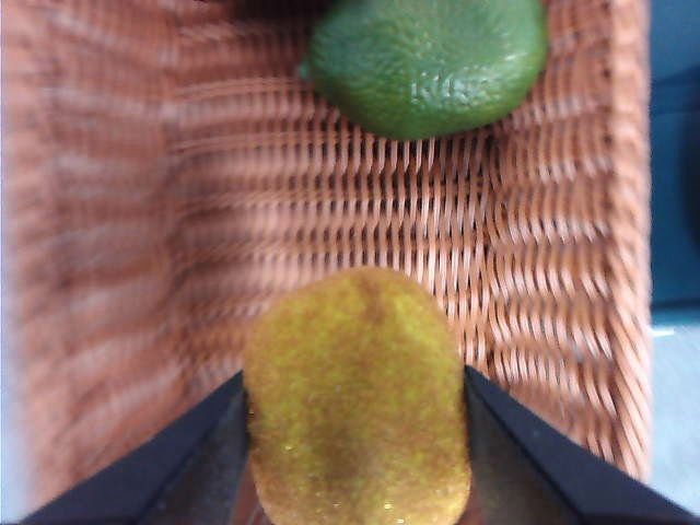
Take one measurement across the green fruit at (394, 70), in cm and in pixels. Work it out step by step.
Real span ≈ 8.3 cm
Opposite edges: (301, 70), (540, 70)
Span in the image = 540 − 301 = 239 px
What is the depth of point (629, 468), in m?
0.163
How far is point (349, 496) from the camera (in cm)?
11.0
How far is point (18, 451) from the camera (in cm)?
20.5
